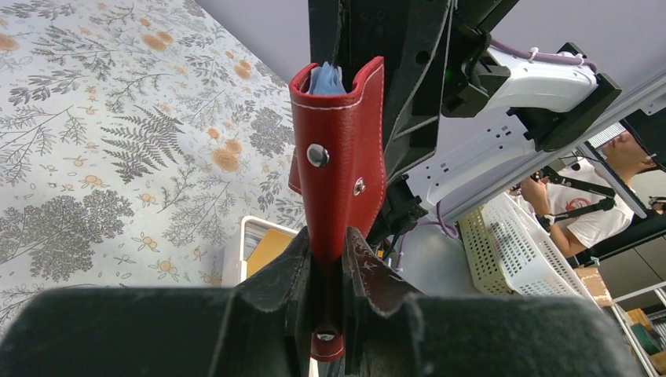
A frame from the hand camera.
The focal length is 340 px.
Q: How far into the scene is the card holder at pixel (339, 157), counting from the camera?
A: The depth is 3.6 in.
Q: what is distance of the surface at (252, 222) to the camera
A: The surface at (252, 222) sits about 16.9 in away.
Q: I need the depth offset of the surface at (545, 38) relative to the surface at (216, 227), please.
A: That's about 10.0 in.
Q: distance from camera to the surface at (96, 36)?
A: 20.5 in.
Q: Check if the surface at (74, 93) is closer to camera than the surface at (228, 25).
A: yes
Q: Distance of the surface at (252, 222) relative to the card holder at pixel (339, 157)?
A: ~14.1 in
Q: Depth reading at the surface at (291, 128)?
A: Roughly 29.0 in from the viewpoint.
